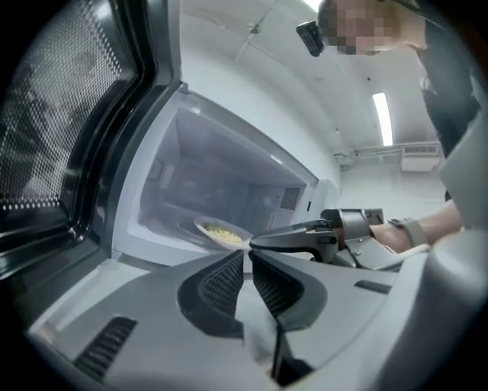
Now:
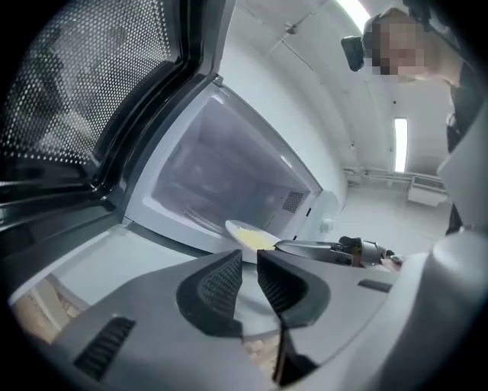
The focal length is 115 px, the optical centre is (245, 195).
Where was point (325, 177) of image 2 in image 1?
[318, 167]
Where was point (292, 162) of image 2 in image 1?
[281, 158]
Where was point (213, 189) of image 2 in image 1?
[207, 201]
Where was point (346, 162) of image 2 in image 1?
[334, 147]
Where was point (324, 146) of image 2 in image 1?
[310, 136]
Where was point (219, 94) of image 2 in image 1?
[188, 102]
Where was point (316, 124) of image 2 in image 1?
[297, 117]
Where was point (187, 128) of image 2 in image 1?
[161, 143]
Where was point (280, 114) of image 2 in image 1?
[261, 114]
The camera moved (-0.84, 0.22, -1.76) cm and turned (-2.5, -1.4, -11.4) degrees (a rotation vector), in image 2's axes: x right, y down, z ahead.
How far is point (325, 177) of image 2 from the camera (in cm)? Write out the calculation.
Same point in image 1: (318, 167)
Lens distortion: too large to triangulate
Estimated depth ≈ 217.3 cm
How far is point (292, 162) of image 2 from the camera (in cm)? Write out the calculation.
Same point in image 1: (281, 158)
Lens distortion: small
Without the rotation = (281, 158) rotated by (2.5, 1.4, 11.4) degrees = (292, 160)
Parallax in y = 160 - 162 = -2 px, too small to triangulate
Estimated depth ≈ 21.4 cm
